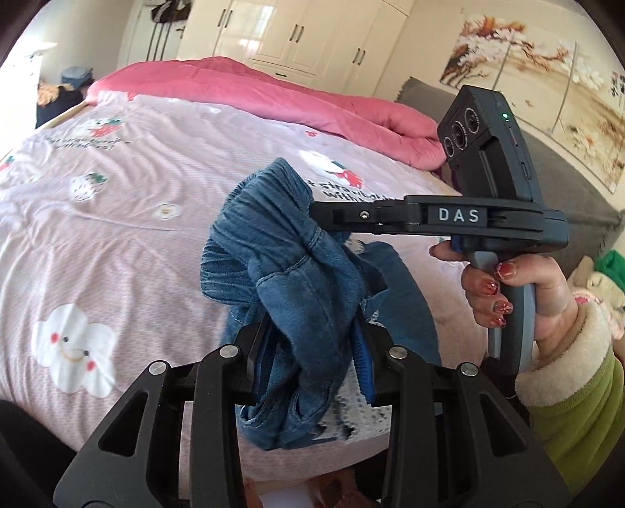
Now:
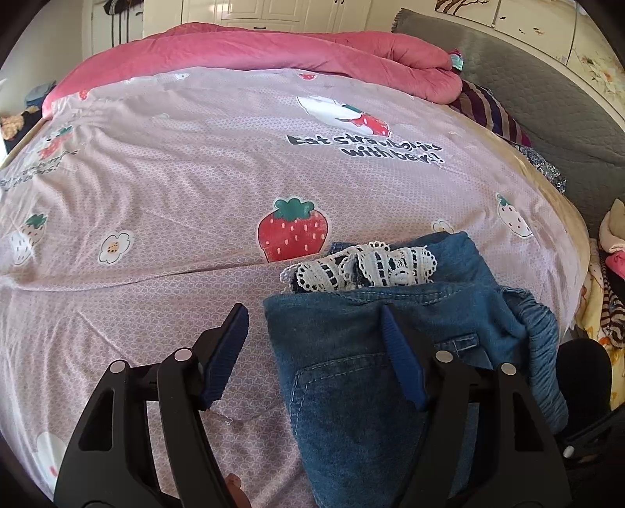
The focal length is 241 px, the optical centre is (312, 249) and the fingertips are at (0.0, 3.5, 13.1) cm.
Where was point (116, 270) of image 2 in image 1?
[167, 222]
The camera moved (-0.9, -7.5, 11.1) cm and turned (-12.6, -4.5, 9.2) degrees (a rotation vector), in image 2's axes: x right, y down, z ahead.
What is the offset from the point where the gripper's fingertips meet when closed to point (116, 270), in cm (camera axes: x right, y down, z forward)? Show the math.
Same point in image 1: (167, 222)
Lens distortion: too large to triangulate
Estimated depth ≈ 13.7 cm
Right of the camera ≈ -14.8 cm
Down from the camera ≈ 1.6 cm
Offset = (right, down, depth) - fingertips = (-14.8, 1.6, 13.7) - (0.0, 3.5, 13.1) = (-14.8, -1.9, 0.6) cm
Between the fingers? no
